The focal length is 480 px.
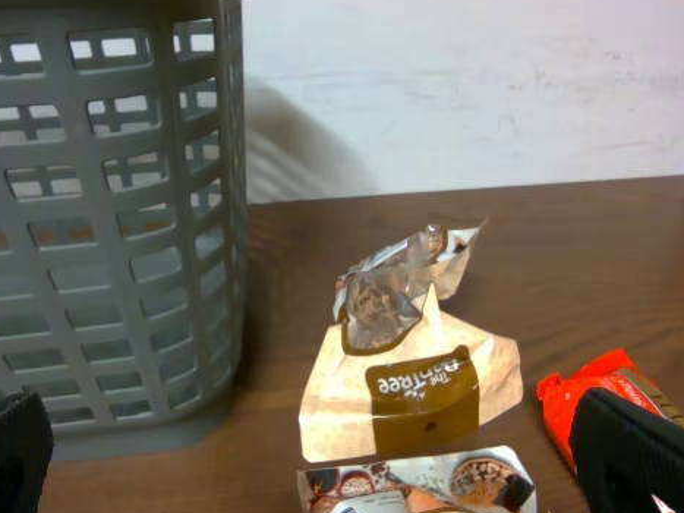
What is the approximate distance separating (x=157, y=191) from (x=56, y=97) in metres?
0.048

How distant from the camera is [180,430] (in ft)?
0.930

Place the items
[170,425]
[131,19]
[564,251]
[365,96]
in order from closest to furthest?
[131,19] < [170,425] < [564,251] < [365,96]

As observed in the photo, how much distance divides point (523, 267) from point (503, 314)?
85mm

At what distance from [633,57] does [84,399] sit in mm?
662

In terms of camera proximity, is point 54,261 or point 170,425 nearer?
point 54,261

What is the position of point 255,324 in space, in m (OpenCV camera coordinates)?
(-0.073, 0.057, 0.401)

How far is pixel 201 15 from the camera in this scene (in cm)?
17.8

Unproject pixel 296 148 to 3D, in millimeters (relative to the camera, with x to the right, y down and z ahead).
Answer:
(-57, -134, 589)

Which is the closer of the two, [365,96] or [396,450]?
[396,450]

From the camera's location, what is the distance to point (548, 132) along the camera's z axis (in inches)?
23.94

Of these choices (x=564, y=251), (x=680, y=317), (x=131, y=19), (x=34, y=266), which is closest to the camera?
(x=131, y=19)

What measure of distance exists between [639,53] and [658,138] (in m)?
0.120

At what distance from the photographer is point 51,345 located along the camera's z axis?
8.52 inches

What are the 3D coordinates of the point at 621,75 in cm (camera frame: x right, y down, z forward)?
(34.0, -22.0, 58.0)

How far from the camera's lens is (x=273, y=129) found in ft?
1.881

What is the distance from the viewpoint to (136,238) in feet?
0.649

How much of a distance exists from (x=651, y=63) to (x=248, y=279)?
54.2 centimetres

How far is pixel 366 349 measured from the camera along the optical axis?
0.318 meters

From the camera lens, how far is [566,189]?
630 mm

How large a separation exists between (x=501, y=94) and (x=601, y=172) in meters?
0.186

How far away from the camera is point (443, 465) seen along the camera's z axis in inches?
10.52

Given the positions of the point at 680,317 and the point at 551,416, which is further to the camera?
the point at 680,317
